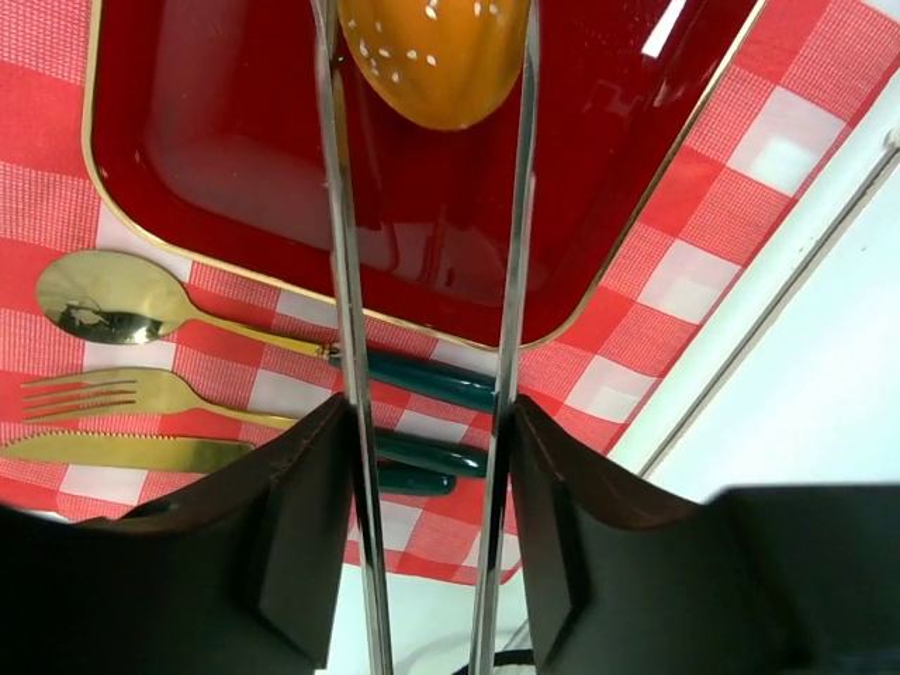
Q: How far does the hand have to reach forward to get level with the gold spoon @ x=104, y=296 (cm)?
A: 5.5 cm
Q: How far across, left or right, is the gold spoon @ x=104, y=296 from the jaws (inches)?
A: left 4.6 in
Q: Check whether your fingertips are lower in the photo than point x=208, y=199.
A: yes
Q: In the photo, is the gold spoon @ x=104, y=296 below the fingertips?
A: no
